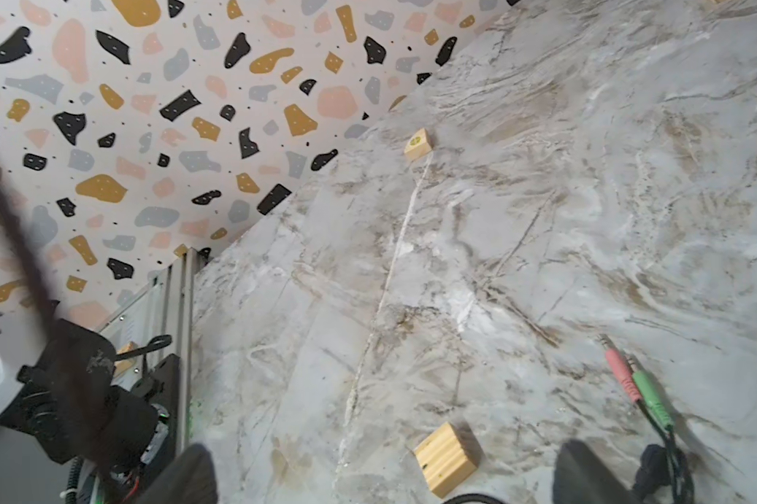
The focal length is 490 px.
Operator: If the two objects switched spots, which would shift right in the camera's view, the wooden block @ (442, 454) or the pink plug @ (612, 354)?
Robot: The wooden block
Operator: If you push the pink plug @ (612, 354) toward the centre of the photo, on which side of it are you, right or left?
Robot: Right
